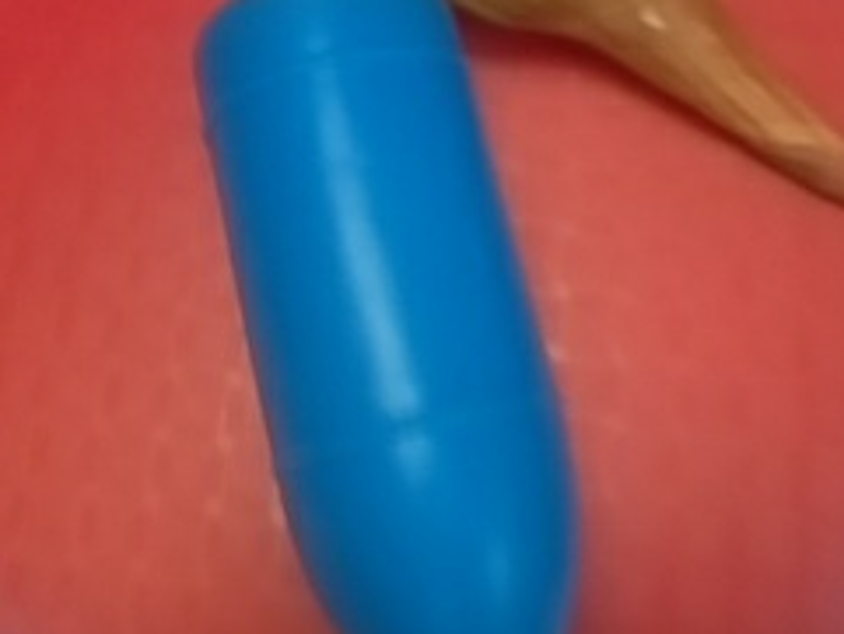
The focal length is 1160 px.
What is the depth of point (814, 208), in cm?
15.7
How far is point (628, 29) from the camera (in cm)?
14.8
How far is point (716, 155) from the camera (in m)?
0.158
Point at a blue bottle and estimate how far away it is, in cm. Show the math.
Position in the image: (379, 285)
Edges: (288, 517), (566, 447)
Size in pixels = √((566 - 288)² + (517 - 447)²) = 287 px
Physical size ≈ 3.2 cm
Distance from the camera = focal length × physical size / size in pixels = 1160 × 3.2 / 287 = 12.9 cm
